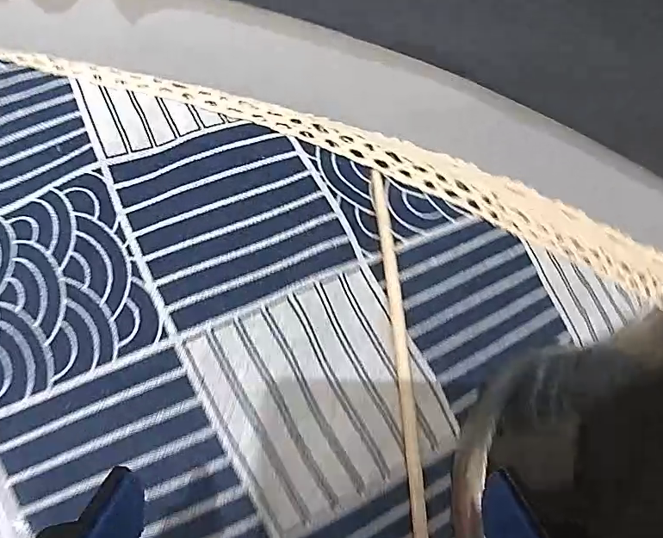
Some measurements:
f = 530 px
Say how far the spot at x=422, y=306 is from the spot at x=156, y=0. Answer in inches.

8 inches

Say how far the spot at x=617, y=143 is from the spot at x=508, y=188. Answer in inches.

3 inches

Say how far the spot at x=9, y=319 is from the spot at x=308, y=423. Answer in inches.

4 inches

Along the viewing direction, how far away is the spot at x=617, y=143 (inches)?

10 inches

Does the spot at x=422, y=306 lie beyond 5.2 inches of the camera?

yep

